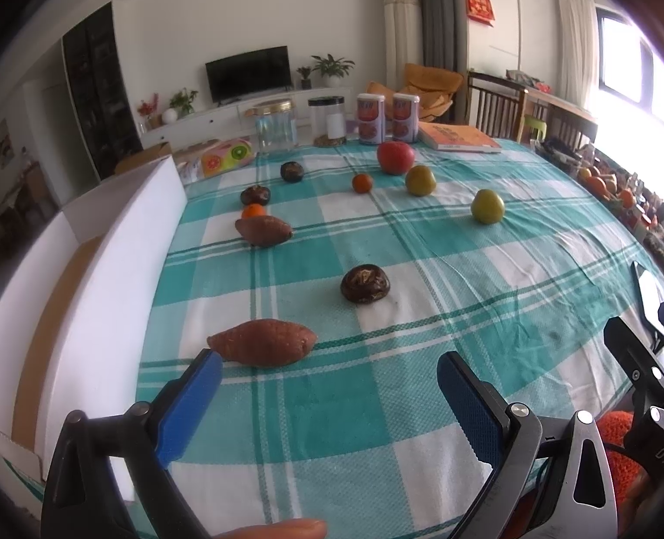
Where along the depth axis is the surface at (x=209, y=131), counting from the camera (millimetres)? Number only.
2332

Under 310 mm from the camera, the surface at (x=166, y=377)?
Yes.

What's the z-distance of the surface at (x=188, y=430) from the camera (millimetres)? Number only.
70

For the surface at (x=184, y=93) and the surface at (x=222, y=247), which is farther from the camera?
surface at (x=184, y=93)

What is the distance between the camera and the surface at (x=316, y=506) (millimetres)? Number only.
130

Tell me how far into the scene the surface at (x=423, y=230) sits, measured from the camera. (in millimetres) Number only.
333

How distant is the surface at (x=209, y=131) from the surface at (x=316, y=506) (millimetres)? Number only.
3016

